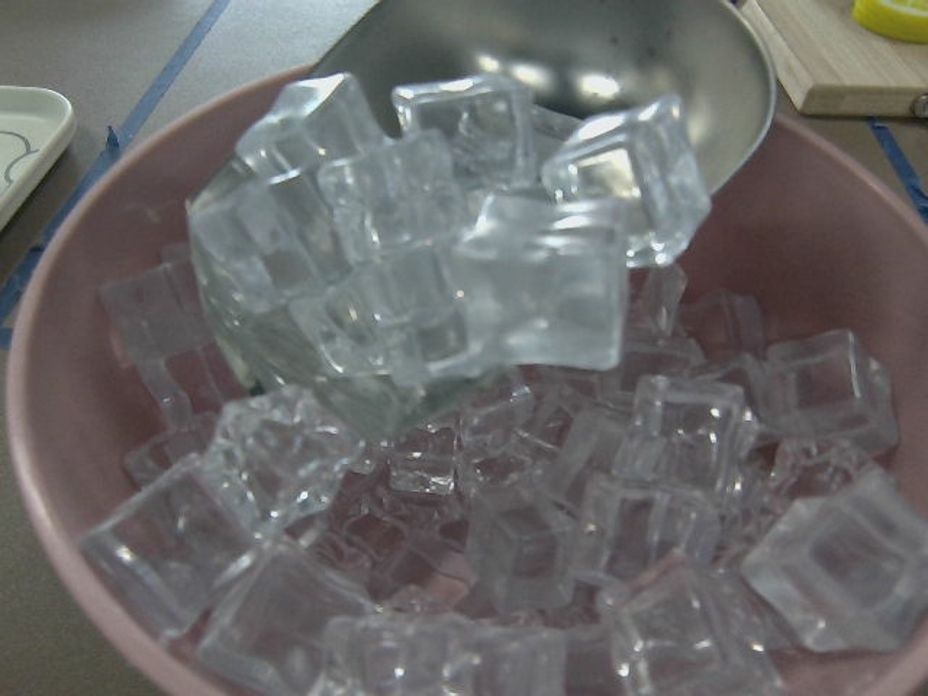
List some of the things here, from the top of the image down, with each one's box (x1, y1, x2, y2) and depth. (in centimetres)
1. wooden cutting board: [742, 0, 928, 116], 37.9 cm
2. pink bowl: [7, 71, 928, 696], 19.1 cm
3. clear plastic ice cube: [235, 72, 386, 178], 11.7 cm
4. white tray: [0, 86, 75, 229], 33.7 cm
5. clear plastic ice cube: [541, 94, 710, 267], 11.4 cm
6. clear plastic ice cube: [450, 193, 628, 374], 9.5 cm

